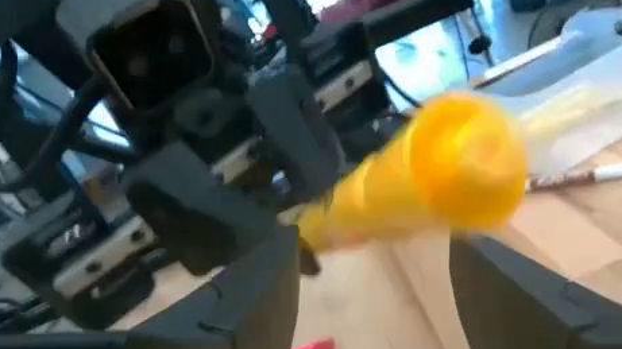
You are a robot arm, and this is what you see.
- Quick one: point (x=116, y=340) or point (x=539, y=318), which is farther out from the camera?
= point (x=539, y=318)
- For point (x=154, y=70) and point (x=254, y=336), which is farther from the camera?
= point (x=154, y=70)
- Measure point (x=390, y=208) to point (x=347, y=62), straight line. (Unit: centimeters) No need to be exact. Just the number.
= 14
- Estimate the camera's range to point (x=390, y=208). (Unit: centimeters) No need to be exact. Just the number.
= 10
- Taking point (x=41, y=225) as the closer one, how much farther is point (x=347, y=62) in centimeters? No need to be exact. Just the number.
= 5
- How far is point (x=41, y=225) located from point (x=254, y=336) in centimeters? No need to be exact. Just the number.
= 14
